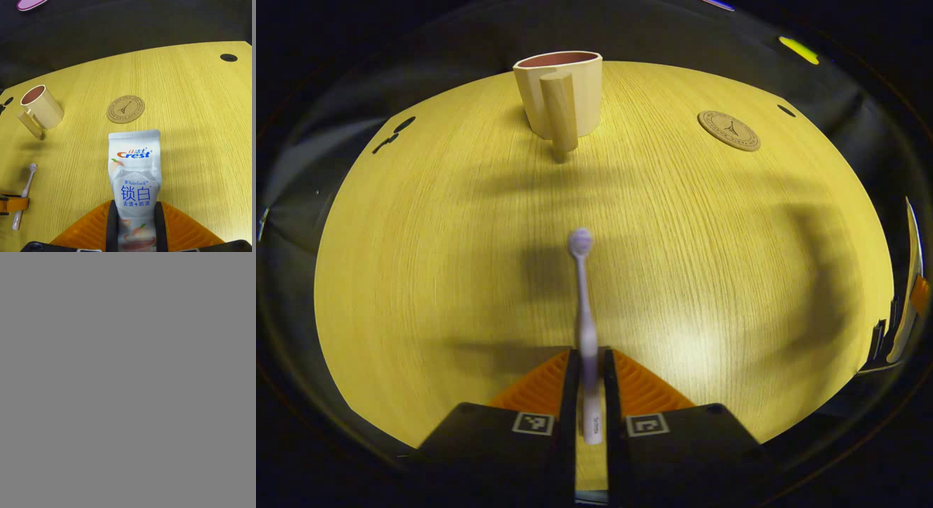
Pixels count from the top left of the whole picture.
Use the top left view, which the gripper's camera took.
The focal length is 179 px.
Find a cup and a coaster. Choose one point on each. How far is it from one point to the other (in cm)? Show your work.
Cup: pixel (43, 105), depth ≈ 40.2 cm
Coaster: pixel (125, 109), depth ≈ 42.8 cm
Gap in the image plane ≈ 20.5 cm
Depth gap = 42.8 − 40.2 = 2.6 cm
Straight-line distance = √(gap in the image plane² + depth gap²) = √(20.5² + 2.6²) = 20.7 cm
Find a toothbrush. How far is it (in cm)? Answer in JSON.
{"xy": [26, 189], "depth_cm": 32.9}
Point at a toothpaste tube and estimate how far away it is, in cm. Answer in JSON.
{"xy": [134, 184], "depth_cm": 12.7}
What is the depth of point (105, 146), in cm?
36.8
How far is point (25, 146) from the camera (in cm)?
42.8
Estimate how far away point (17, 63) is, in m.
0.579
